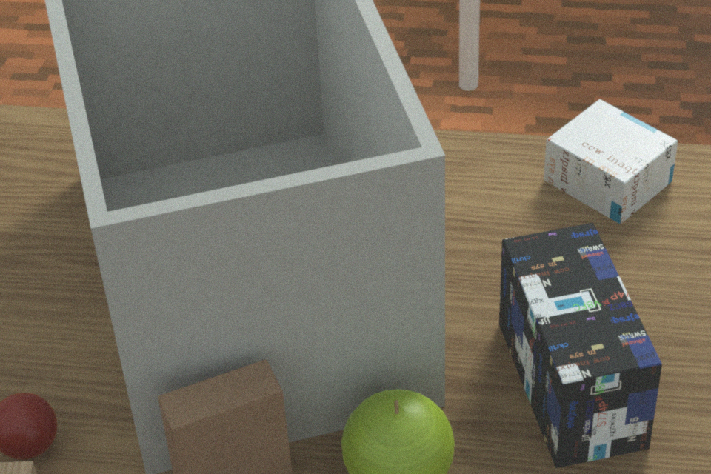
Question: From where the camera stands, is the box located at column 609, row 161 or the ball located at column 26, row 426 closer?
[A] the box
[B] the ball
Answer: B

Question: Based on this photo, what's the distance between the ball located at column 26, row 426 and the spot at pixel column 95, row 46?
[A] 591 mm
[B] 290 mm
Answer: B

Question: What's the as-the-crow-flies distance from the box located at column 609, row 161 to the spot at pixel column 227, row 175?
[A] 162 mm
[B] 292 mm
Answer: B

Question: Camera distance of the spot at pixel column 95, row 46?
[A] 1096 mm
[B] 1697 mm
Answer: A

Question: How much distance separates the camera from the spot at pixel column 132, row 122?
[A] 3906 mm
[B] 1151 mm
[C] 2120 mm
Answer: B

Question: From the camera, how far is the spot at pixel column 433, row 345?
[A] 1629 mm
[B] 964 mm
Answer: B

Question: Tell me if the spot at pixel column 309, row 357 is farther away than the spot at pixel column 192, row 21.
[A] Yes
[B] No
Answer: B

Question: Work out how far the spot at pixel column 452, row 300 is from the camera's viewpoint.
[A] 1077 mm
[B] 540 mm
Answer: A

